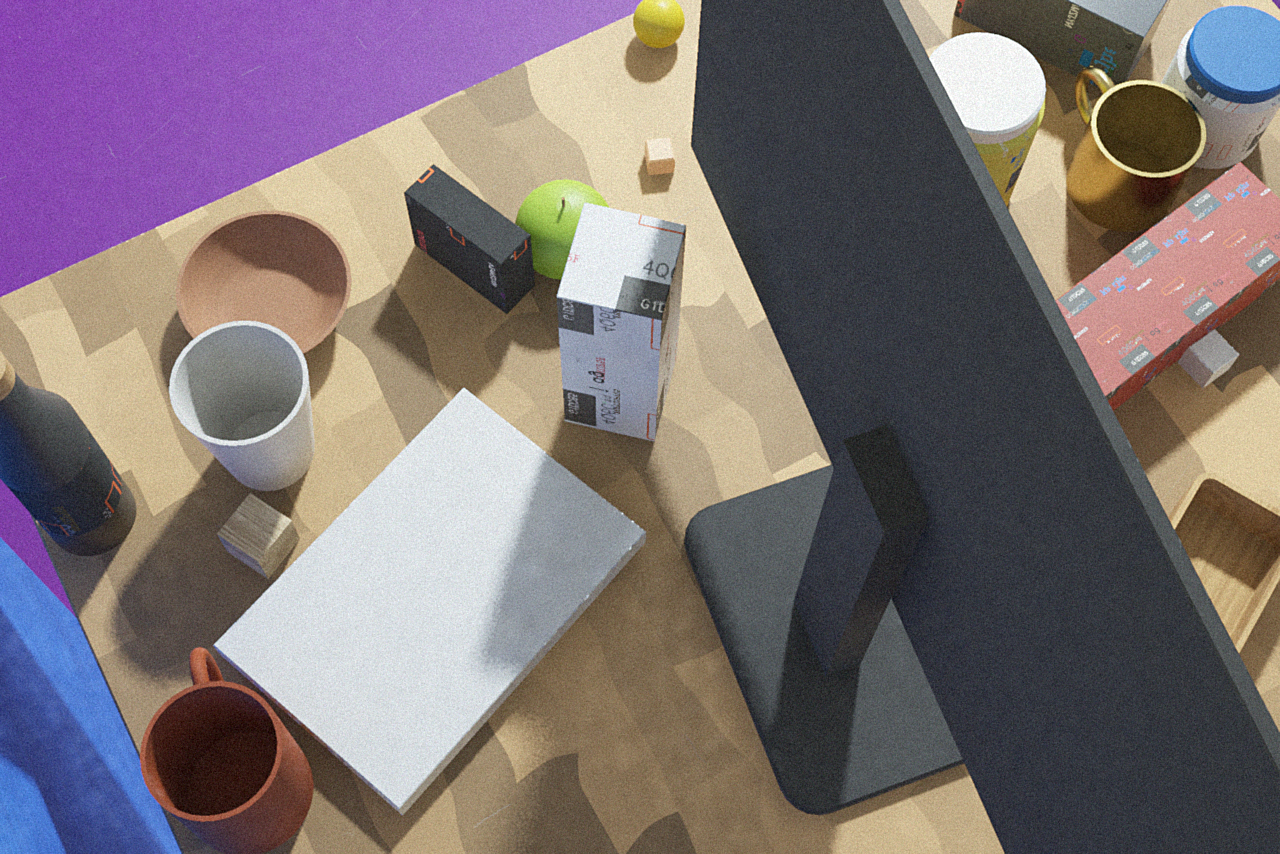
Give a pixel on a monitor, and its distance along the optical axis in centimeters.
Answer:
[947,481], 85.0 centimeters

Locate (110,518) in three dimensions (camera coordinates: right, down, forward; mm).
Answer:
(-348, 60, 1144)

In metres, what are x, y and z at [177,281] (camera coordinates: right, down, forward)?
(-0.324, -0.102, 1.220)

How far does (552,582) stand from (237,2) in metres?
1.380

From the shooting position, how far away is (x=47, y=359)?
1232 mm

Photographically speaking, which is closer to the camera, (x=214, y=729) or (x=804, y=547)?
(x=214, y=729)

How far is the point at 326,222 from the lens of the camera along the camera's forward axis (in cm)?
128.0

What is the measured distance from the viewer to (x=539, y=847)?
1.100m

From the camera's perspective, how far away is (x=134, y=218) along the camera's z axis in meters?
2.137

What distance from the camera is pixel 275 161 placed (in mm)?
2173

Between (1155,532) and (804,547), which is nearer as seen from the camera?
(1155,532)

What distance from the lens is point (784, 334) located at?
1.065 m

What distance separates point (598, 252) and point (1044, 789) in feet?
1.363

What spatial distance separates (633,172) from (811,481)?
0.919 feet

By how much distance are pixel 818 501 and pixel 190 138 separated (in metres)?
1.280

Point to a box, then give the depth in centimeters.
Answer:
(431, 598), 114.2 centimeters

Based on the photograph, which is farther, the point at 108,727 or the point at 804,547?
the point at 108,727

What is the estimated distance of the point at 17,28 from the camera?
2248 millimetres

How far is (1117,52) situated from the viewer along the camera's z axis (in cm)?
129.2
